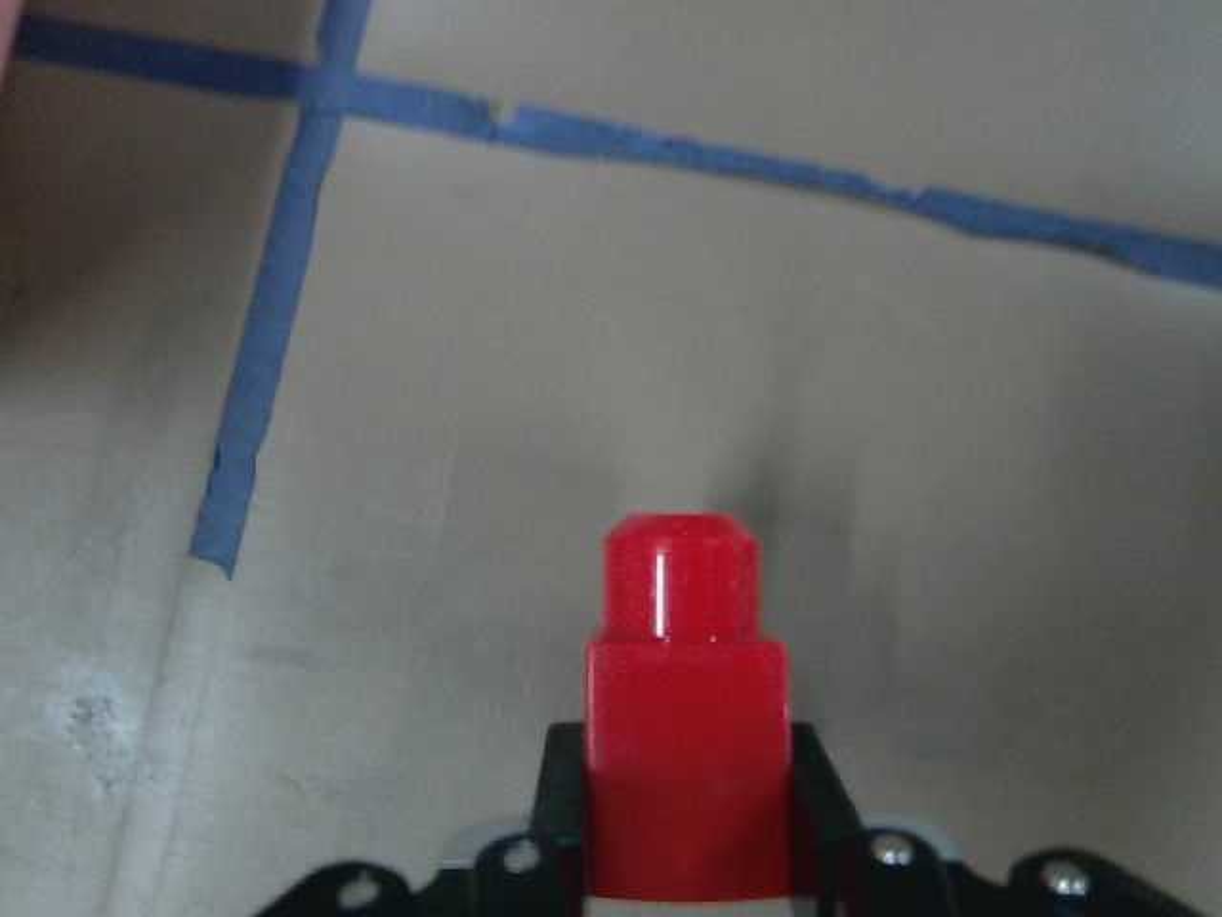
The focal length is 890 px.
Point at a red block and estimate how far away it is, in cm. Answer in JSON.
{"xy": [684, 677], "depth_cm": 13.9}
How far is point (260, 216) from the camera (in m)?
0.195
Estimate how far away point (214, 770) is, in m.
0.185
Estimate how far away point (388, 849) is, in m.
0.183
